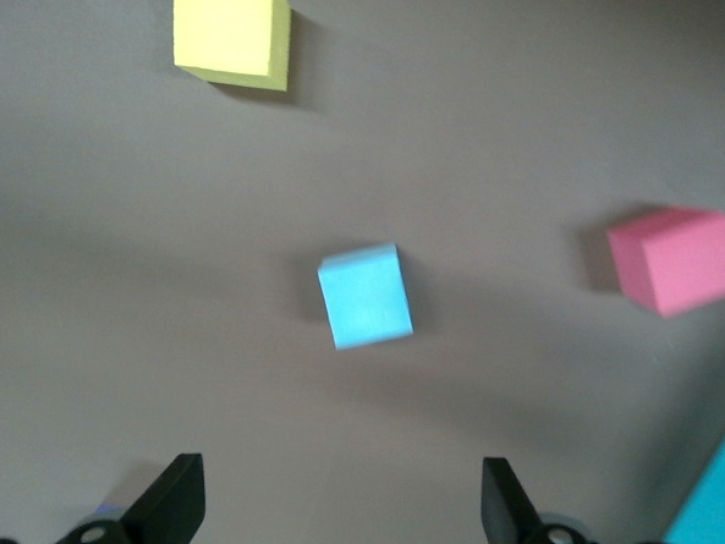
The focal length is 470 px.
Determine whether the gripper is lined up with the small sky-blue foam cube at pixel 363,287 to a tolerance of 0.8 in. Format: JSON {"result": false}
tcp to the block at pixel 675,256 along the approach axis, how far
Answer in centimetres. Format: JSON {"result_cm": 18.6}
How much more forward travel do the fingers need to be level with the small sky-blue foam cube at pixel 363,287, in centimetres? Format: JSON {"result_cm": 19.3}
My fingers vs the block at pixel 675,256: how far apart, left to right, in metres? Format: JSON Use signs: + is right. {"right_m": 0.230}
